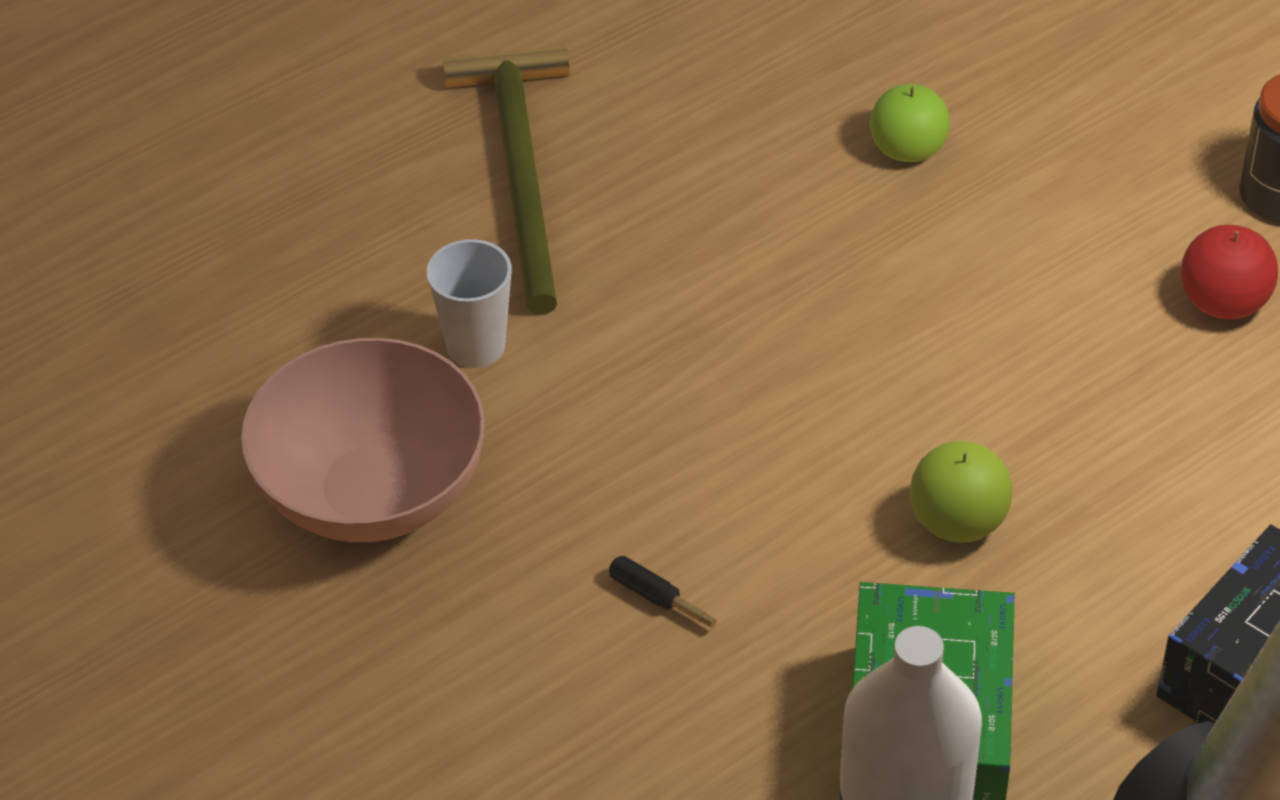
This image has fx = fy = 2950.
How far is it from the hammer at (519, 151) over to the point at (526, 119)?
1) 0.07 meters
2) 0.11 meters
3) 0.05 meters
4) 0.16 meters
3)
Is the hammer at (519, 151) less than 4.7 meters out from the lens?
1) Yes
2) No
1)
How far from the camera would you say the cup at (471, 299) is?
1) 2.32 meters
2) 1.27 meters
1)
Estimate how far from the lens the box at (1223, 633) is.
1) 1.19 meters
2) 3.77 meters
3) 2.12 meters
4) 0.67 meters
3)
What's the depth of the bowl at (364, 438) in this frame?
1) 9.01 meters
2) 4.59 meters
3) 2.34 meters
4) 17.66 meters
3)
